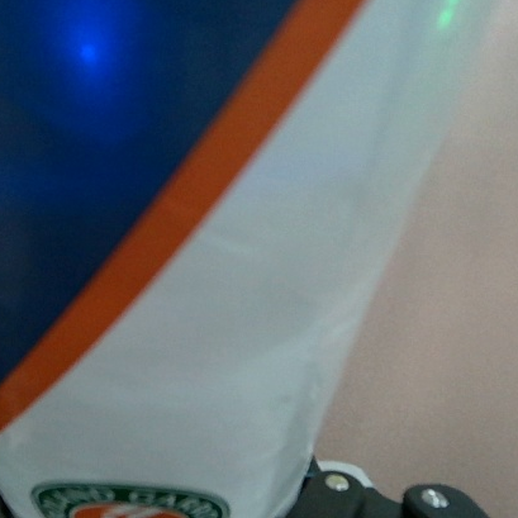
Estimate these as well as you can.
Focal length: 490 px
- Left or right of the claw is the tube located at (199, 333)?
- The tube located at (199, 333) lies to the gripper's right.
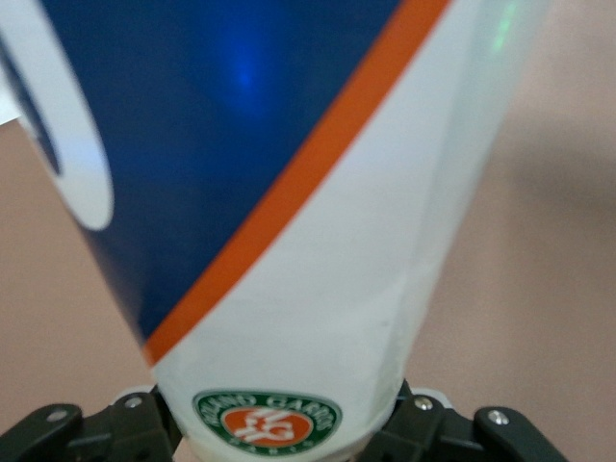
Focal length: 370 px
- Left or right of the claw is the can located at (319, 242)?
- The can located at (319, 242) lies to the gripper's right.
